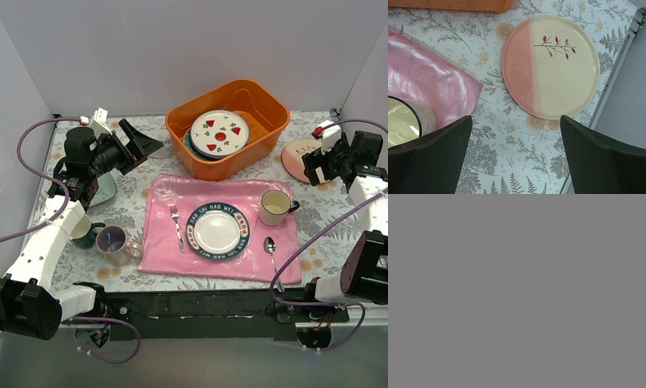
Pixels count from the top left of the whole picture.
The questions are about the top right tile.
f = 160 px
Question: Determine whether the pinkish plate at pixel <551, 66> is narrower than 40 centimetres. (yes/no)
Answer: yes

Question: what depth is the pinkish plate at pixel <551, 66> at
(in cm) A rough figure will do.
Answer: 32 centimetres

